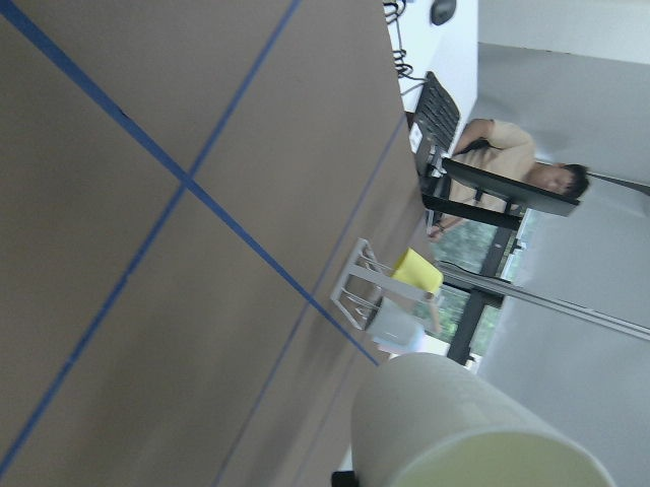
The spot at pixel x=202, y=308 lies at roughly 0.529 metres from the camera.
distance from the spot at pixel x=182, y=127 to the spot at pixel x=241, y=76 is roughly 0.089 metres
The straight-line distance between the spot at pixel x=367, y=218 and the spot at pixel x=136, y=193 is 0.556 metres.
